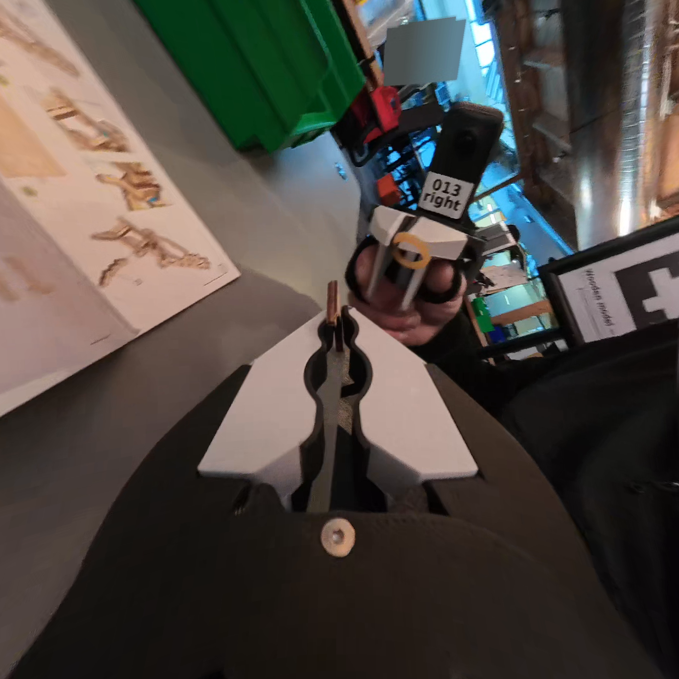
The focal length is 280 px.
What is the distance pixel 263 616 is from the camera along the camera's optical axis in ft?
0.134

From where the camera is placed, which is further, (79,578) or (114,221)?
(114,221)

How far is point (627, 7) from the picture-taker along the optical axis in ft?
7.859

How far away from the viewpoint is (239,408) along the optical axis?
79 mm

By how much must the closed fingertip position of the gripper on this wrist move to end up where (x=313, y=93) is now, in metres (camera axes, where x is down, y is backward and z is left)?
(-0.160, -0.051, 0.018)

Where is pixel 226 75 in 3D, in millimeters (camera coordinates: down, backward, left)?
(-194, -210, 83)

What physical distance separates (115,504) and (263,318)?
6.05 inches

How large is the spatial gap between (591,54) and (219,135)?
4.672 m

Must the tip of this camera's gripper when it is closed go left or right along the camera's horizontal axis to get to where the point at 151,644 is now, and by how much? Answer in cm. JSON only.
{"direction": "left", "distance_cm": 2.6}

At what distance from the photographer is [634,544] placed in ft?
0.573

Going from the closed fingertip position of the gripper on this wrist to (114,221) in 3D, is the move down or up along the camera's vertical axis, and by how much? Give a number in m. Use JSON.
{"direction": "up", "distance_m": 0.040}

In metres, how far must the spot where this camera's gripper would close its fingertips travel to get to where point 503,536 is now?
0.116

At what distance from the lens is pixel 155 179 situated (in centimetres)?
16.3

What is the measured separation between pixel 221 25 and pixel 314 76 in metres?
0.069

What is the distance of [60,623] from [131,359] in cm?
9.8

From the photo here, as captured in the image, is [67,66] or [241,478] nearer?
[241,478]

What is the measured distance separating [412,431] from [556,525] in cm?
3.2

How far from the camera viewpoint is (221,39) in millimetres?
197

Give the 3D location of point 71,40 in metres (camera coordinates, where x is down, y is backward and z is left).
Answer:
(-0.156, -0.149, 0.140)

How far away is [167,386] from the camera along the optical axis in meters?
0.132

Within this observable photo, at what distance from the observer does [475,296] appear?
2563 mm

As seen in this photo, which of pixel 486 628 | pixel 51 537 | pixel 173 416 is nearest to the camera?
pixel 486 628

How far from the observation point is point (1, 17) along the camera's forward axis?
0.402 ft

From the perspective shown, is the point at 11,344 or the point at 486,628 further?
the point at 11,344

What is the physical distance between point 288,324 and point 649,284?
55.5 cm

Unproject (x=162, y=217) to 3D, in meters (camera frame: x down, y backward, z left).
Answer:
(-0.068, -0.158, 0.098)

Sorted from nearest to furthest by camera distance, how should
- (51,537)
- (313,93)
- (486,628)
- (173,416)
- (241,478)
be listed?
(486,628), (241,478), (51,537), (173,416), (313,93)
